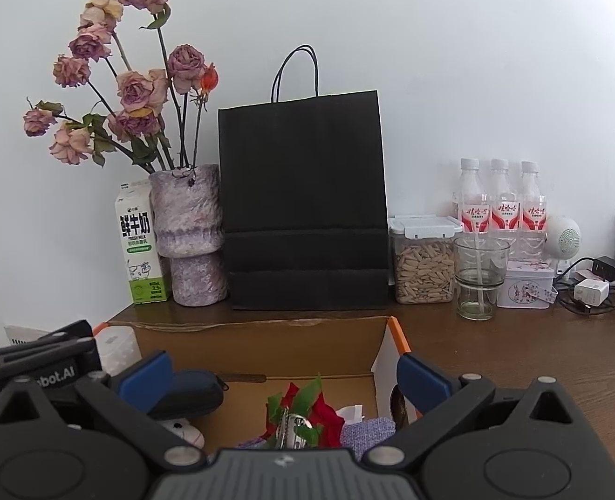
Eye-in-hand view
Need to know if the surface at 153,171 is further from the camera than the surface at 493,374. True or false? True.
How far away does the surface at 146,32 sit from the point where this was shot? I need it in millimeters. Estimated at 579 millimeters.
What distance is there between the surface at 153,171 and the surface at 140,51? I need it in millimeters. That's roughly 309 millimeters.
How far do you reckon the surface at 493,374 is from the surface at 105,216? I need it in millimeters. They're about 798 millimeters apart.
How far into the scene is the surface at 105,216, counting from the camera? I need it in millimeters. The depth is 702 millimeters.
